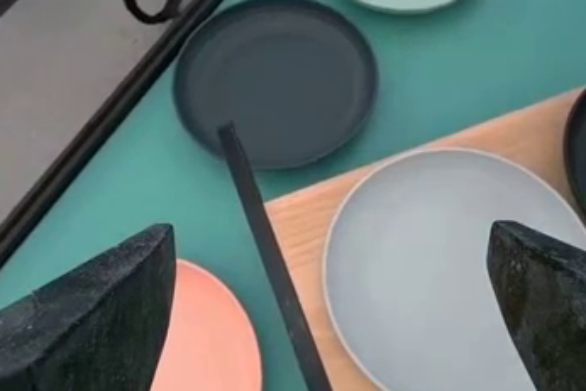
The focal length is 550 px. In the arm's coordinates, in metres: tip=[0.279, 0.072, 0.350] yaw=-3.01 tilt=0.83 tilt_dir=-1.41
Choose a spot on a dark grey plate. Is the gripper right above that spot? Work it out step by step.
Dark grey plate: at (276, 80)
Where the gripper would land: (328, 356)
Gap right in the image ≈ -0.040 m
Gap up in the image ≈ 0.277 m
Image right, in the arm's axes = (cos(yaw), sin(yaw)) = (cos(-3.01), sin(-3.01)) = (-0.991, -0.131)
Image up, in the arm's axes = (-sin(yaw), cos(yaw)) = (0.131, -0.991)
Move = gap right * image right + gap up * image up = -0.040 * (-0.991, -0.131) + 0.277 * (0.131, -0.991) = (0.076, -0.269) m
Goal = tip + move = (0.279, 0.072) + (0.076, -0.269) = (0.355, -0.197) m
Length of the move = sqrt(0.076^2 + (-0.269)^2) = 0.280 m
Lined up (within 0.02 m)? 0.280 >= 0.02, so no
